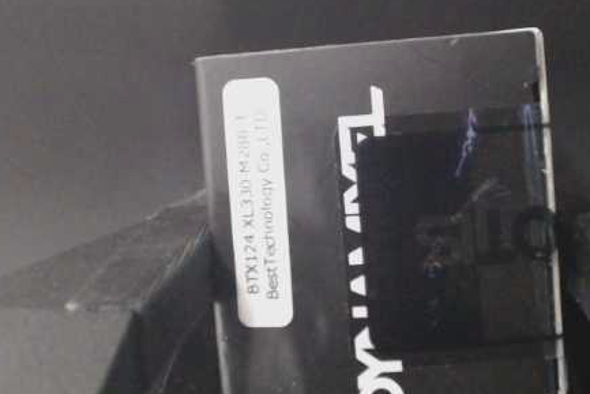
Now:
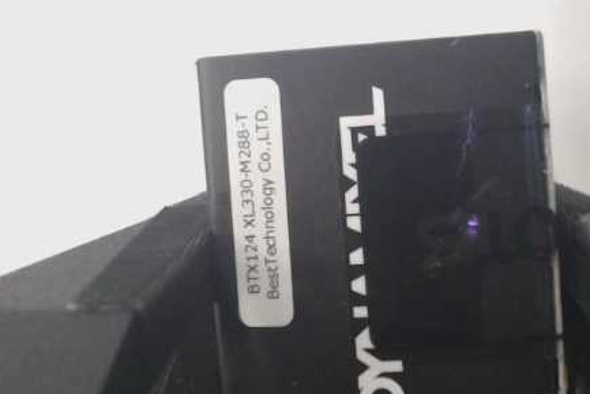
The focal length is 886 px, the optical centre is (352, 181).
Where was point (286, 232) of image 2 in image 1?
moved
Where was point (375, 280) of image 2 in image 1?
moved
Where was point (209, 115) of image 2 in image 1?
moved
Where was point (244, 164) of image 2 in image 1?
moved
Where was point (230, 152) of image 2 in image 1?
moved
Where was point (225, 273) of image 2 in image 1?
moved
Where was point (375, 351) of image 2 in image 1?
moved
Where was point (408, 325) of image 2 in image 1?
moved
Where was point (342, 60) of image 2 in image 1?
moved
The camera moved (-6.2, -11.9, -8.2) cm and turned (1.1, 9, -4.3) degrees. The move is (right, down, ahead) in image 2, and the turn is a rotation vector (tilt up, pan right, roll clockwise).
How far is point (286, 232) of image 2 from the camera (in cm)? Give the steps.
Match in image 1: it moved, so can't triangulate
Estimated depth ≈ 12.6 cm
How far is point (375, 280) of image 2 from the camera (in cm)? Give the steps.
Match in image 1: it moved, so can't triangulate
Estimated depth ≈ 12.5 cm
